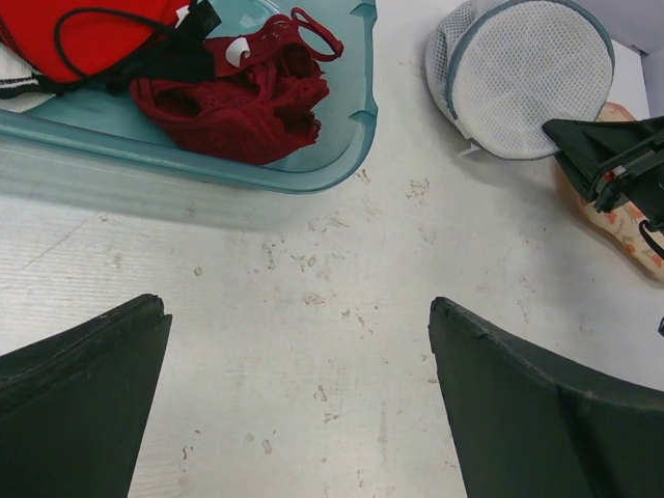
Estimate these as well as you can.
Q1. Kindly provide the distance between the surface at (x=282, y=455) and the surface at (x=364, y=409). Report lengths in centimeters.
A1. 8.3cm

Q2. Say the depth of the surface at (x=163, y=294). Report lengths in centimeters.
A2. 32.4cm

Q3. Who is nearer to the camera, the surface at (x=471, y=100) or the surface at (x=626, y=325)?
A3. The surface at (x=471, y=100)

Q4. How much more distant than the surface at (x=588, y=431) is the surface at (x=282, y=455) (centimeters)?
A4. 28.3cm

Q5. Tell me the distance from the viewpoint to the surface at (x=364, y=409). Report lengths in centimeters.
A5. 39.1cm

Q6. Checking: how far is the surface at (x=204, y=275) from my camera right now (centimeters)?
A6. 34.3cm

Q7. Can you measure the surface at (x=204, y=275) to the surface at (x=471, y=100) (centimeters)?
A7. 31.5cm

